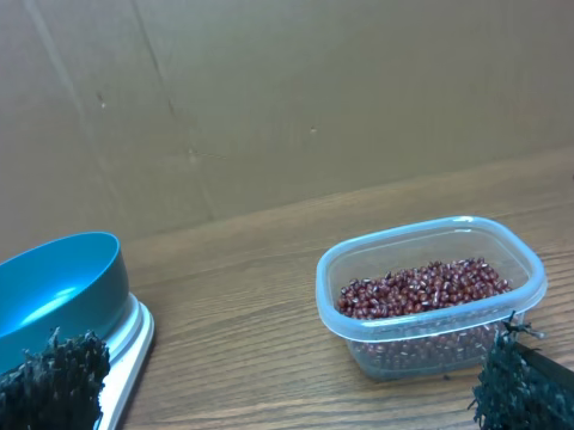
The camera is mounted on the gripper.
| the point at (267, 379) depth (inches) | 13 |
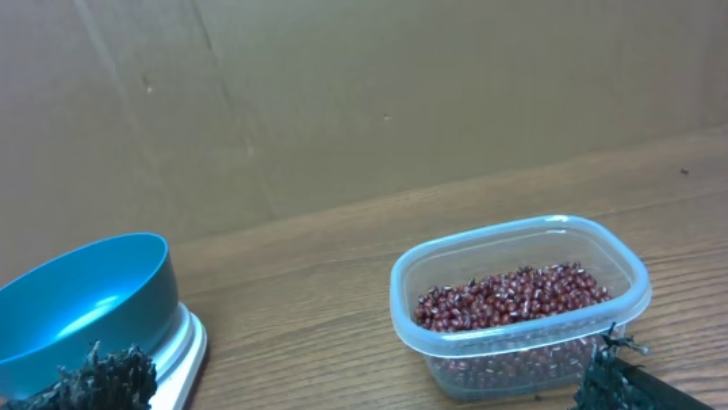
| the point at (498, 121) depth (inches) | 23 |
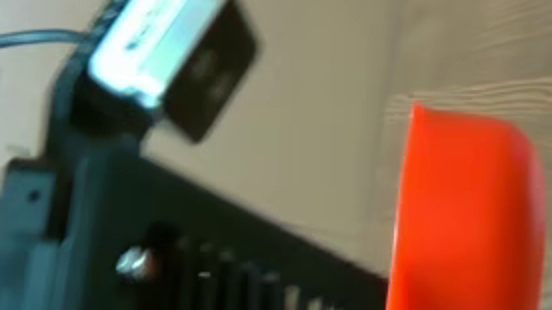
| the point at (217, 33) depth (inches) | 8 |
